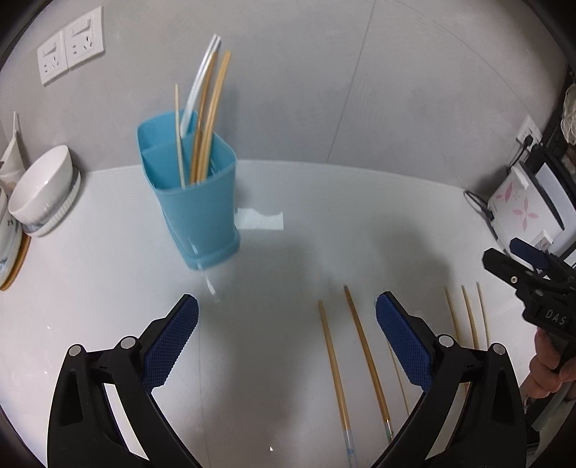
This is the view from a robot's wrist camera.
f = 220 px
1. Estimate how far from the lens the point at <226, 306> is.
Its depth is about 23.4 centimeters.
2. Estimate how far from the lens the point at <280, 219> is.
Its depth is about 31.3 centimeters.
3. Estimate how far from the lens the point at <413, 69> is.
Its depth is about 22.9 centimeters.
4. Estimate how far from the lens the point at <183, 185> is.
Its depth is about 21.1 centimeters.
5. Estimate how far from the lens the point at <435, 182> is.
Its depth is about 44.7 centimeters.
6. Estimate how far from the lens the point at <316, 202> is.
Its depth is about 34.2 centimeters.
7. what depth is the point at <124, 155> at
Close to 31.5 centimeters.
